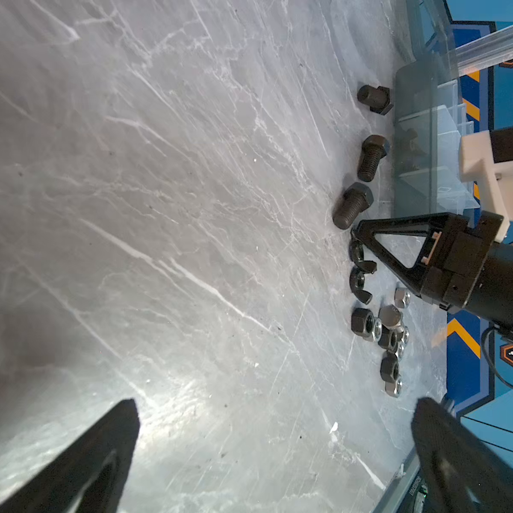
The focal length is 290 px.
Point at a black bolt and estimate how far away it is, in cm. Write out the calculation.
Position in the image: (357, 201)
Edges: (333, 223), (368, 187)
Span in pixels = √((368 - 333)² + (223 - 187)²) = 50 px
True span ≈ 4.4 cm
Distance from the camera = focal length × true span / span in pixels = 290 × 4.4 / 50 = 25.5 cm
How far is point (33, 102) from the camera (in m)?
0.102
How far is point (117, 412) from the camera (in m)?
0.084
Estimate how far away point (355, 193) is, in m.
0.257
